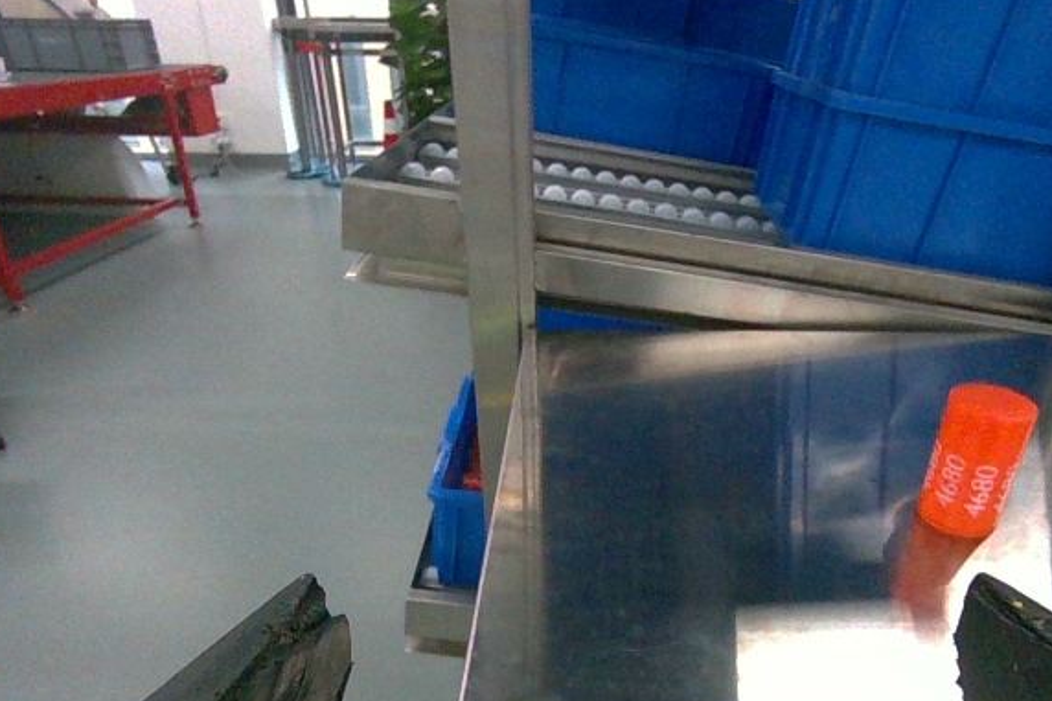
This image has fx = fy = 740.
The camera sees the orange round capacitor at pixel (990, 422) at a depth of 41 cm.
End to end, the orange round capacitor at pixel (990, 422) spans about 9 cm.
